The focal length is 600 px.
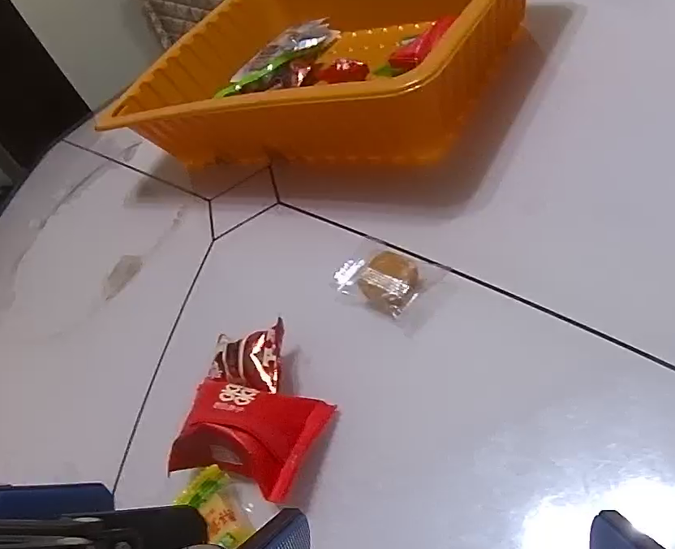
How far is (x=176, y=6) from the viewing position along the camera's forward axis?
1.121 m

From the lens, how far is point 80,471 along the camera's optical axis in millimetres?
286

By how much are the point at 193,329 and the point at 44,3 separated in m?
1.337

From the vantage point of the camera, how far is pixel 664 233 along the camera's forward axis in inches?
8.78

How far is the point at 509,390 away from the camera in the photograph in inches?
8.23

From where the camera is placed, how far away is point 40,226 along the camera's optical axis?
1.699ft

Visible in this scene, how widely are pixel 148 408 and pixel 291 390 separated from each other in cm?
8.6

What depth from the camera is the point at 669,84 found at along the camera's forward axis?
284 millimetres

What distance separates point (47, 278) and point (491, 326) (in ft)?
1.177

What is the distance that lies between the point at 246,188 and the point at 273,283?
3.88 inches

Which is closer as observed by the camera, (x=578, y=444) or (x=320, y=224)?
(x=578, y=444)

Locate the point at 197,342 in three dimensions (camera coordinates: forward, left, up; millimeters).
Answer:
(304, 72, -33)

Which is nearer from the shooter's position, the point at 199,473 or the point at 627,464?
the point at 627,464

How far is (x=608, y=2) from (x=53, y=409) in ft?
1.462

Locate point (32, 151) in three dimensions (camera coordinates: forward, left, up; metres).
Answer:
(2.987, 1.683, 0.719)

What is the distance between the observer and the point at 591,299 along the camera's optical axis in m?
0.218

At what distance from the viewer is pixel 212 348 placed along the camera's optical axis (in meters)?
0.295

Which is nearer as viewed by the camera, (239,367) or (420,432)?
(420,432)

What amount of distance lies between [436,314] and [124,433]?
16.7cm

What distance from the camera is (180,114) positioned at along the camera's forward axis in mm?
339

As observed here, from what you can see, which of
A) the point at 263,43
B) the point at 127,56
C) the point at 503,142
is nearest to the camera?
the point at 503,142

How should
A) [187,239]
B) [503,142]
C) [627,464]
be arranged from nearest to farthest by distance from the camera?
[627,464], [503,142], [187,239]

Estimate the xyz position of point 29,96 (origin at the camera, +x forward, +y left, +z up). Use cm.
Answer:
(276.4, 161.4, 96.1)
